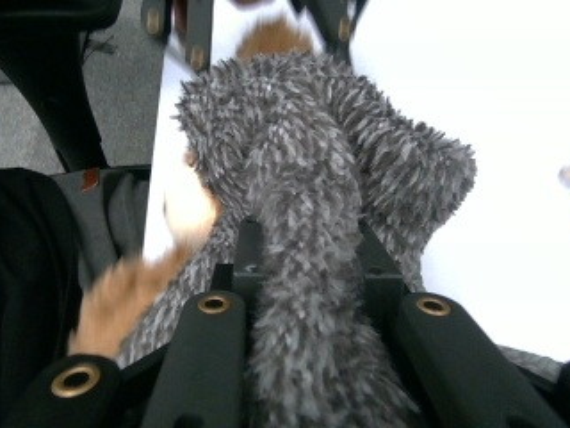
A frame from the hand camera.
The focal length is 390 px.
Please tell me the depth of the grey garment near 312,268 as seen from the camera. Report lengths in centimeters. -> approx. 7.7 cm
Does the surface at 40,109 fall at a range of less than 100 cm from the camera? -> yes
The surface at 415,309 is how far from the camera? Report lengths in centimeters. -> approx. 7.3 cm
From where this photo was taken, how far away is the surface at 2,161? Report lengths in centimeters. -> approx. 104.8 cm
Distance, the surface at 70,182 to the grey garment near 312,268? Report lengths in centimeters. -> approx. 41.0 cm
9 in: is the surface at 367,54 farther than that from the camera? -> yes
